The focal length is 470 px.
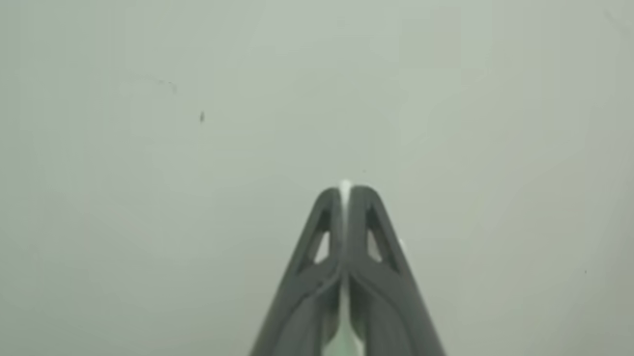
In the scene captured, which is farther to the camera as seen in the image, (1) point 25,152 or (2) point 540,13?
(2) point 540,13

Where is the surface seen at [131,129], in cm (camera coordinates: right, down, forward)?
(-15.1, -3.9, 39.1)

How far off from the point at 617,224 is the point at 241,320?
1.727ft

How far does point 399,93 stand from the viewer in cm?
46.3

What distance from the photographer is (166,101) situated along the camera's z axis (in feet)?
1.29

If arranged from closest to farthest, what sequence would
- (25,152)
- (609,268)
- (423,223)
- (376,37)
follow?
1. (25,152)
2. (376,37)
3. (423,223)
4. (609,268)

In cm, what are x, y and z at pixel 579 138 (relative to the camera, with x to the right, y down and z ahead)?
(31.9, -4.8, 55.7)

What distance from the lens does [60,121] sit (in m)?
0.37

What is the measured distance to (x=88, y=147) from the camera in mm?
383

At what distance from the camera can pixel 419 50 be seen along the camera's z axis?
45.4 cm

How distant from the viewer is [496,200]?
0.55 meters

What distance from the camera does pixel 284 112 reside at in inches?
16.97

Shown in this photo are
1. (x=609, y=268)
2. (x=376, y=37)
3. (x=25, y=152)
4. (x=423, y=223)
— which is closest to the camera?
(x=25, y=152)

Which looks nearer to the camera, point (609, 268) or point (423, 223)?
point (423, 223)

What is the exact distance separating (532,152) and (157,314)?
0.45 metres

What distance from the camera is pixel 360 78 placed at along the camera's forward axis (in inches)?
17.50

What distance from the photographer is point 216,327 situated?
1.537 ft

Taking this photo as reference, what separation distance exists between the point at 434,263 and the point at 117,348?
13.55 inches

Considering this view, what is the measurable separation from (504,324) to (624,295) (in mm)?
234

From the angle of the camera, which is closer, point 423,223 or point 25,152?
point 25,152

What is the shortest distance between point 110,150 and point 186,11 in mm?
128

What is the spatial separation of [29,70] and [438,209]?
1.325 feet

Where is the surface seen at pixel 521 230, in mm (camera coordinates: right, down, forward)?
(255, 65, 574)
